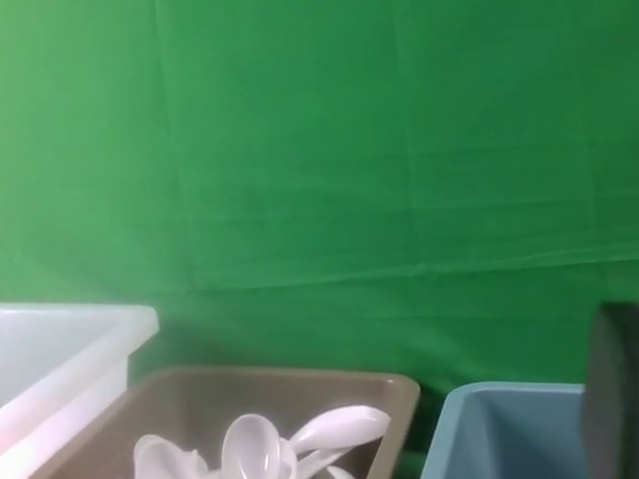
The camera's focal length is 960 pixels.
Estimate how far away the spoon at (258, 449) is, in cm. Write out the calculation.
Physical size ≈ 3.9 cm
Edges: (222, 449), (280, 449)
Apparent size = 280 - 222 = 58 px
Depth = focal length · physical size / apparent size = 960 · 3.9 / 58 = 64.6 cm
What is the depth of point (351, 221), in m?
0.746
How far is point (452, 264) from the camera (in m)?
0.730
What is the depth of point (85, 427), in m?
0.675
